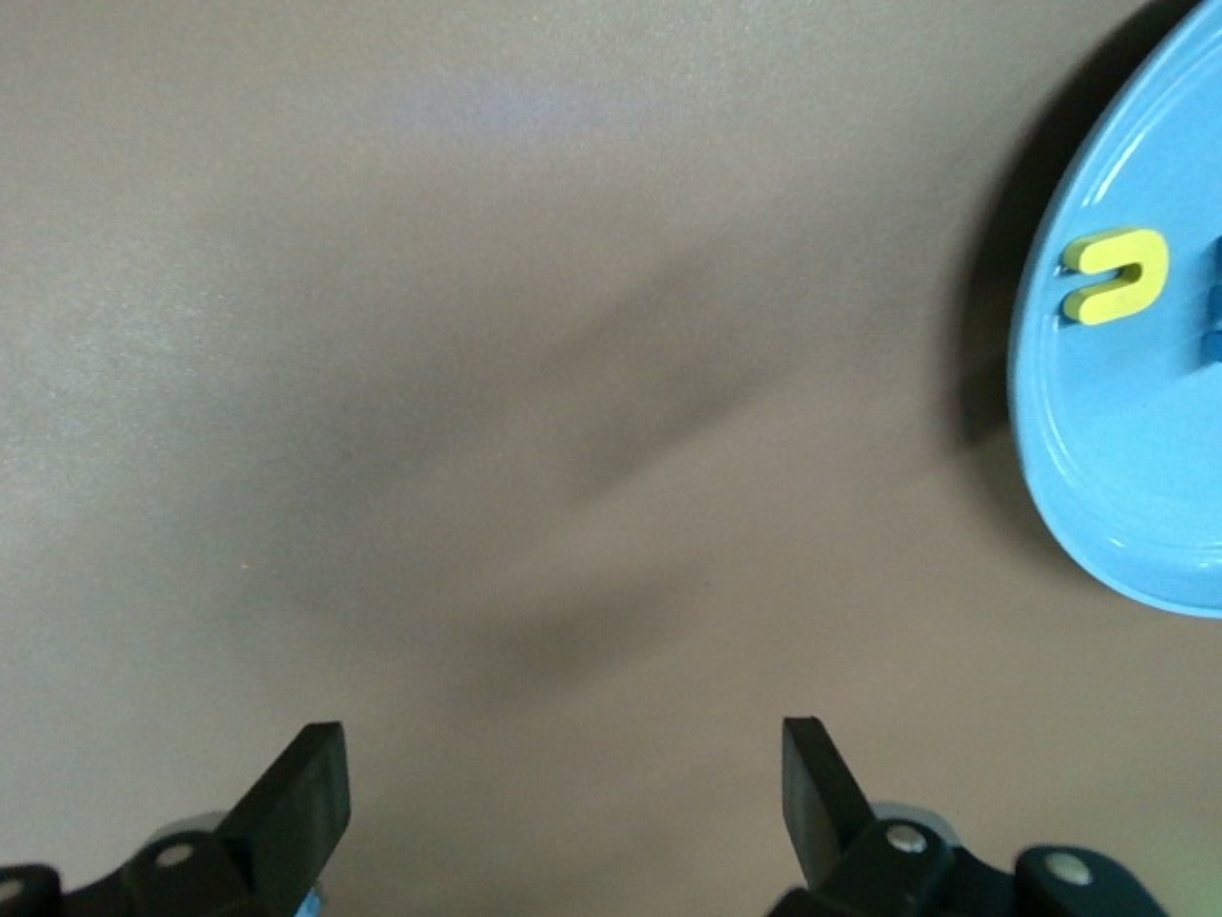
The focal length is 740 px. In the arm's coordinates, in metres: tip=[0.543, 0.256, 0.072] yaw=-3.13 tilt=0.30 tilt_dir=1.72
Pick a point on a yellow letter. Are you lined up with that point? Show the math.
Yellow letter: pixel (1150, 262)
Going straight down, the gripper lands at: (567, 552)
Error right in the image ≈ 0.159 m
Error up in the image ≈ 0.089 m
Image right, in the arm's axes = (cos(yaw), sin(yaw)) = (cos(-3.13), sin(-3.13)) = (-1.000, -0.012)
Image up, in the arm's axes = (-sin(yaw), cos(yaw)) = (0.012, -1.000)
Move = error right * image right + error up * image up = 0.159 * (-1.000, -0.012) + 0.089 * (0.012, -1.000) = (-0.158, -0.091) m
Target = tip + move = (0.543, 0.256) + (-0.158, -0.091) = (0.385, 0.165) m
Length of the move = sqrt((-0.158)^2 + (-0.091)^2) = 0.182 m
Lined up (within 0.02 m)? 0.182 >= 0.02, so no
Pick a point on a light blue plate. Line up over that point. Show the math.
Light blue plate: pixel (1148, 478)
Going straight down, the gripper lands at: (567, 552)
Error right in the image ≈ 0.183 m
Error up in the image ≈ 0.021 m
Image right, in the arm's axes = (cos(yaw), sin(yaw)) = (cos(-3.13), sin(-3.13)) = (-1.000, -0.012)
Image up, in the arm's axes = (-sin(yaw), cos(yaw)) = (0.012, -1.000)
Move = error right * image right + error up * image up = 0.183 * (-1.000, -0.012) + 0.021 * (0.012, -1.000) = (-0.183, -0.023) m
Target = tip + move = (0.543, 0.256) + (-0.183, -0.023) = (0.360, 0.233) m
Length of the move = sqrt((-0.183)^2 + (-0.023)^2) = 0.184 m
Lined up already (within 0.02 m)? 0.184 >= 0.02, so no
